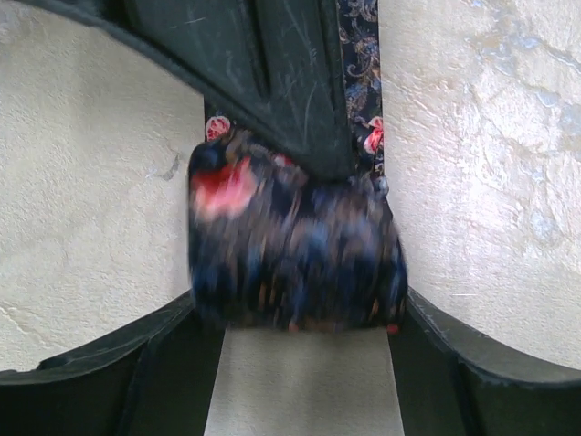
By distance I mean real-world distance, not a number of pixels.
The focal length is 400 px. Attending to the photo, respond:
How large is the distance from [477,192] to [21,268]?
0.610 feet

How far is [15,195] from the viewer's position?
0.554 feet

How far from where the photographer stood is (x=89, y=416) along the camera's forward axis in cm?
6.3

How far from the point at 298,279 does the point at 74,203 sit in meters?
0.110

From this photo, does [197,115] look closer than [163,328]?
No

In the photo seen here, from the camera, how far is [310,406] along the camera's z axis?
152 mm

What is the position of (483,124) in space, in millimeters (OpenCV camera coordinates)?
(81, -39, 158)

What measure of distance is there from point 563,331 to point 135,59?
208 millimetres

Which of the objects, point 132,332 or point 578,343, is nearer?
point 132,332

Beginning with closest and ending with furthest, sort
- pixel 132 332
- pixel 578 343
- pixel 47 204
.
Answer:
1. pixel 132 332
2. pixel 578 343
3. pixel 47 204

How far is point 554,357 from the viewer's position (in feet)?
0.479

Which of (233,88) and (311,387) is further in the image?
(311,387)

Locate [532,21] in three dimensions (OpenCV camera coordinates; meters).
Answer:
(0.104, -0.085, 0.161)

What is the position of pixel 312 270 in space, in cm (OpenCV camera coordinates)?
(0.6, 1.4, 10.7)

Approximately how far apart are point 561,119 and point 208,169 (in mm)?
145

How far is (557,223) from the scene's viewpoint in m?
0.151

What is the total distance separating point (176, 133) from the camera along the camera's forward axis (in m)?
0.167

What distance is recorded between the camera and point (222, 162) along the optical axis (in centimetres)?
11.8

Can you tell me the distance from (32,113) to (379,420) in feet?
0.614

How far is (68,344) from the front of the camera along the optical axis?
0.529ft

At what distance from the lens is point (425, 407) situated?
0.291 ft

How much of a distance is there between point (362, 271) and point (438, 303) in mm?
63

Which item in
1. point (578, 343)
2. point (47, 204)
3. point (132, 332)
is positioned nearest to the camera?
point (132, 332)
